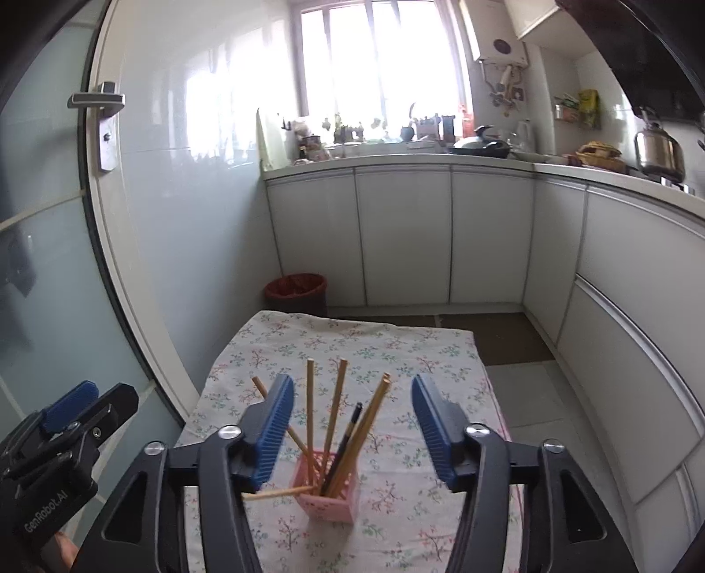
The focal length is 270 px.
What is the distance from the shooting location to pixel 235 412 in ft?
1.605

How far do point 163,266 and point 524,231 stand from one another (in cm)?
133.6

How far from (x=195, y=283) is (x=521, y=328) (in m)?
1.345

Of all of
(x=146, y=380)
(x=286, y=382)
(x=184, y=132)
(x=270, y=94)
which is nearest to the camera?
(x=286, y=382)

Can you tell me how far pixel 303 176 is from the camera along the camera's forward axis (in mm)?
1028

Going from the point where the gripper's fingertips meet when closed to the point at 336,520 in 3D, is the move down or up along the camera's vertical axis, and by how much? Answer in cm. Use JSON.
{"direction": "down", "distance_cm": 25.4}

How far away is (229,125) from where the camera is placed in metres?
0.726

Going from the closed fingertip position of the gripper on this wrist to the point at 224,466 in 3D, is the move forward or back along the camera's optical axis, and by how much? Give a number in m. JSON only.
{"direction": "back", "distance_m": 0.067}

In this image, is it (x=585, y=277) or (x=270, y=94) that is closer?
(x=585, y=277)

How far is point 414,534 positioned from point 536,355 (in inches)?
39.21

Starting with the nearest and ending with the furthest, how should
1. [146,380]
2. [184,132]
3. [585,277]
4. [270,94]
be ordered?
1. [146,380]
2. [184,132]
3. [585,277]
4. [270,94]

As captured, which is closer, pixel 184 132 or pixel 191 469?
pixel 191 469

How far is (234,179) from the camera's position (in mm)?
817

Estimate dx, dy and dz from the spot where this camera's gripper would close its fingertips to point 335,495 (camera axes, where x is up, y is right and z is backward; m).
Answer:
(-0.198, -0.025, -0.156)

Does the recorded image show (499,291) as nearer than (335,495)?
No

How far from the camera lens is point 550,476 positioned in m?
0.052

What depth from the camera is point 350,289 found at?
126.4cm

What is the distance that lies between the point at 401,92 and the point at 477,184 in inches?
35.30

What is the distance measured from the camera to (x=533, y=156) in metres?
0.907

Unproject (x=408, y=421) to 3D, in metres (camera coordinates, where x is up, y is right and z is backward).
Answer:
(-0.199, 0.097, -0.451)

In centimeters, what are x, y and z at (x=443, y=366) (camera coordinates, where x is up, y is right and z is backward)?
(-12.1, 19.2, -55.8)

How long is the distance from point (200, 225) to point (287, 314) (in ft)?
1.228

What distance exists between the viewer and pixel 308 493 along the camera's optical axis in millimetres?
271

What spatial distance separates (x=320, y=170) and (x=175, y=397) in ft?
3.170

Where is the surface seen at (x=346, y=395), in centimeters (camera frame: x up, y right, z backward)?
(-17.0, -1.5, -52.1)

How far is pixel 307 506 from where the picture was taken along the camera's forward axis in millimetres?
272

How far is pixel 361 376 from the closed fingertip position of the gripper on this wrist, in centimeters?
44.7
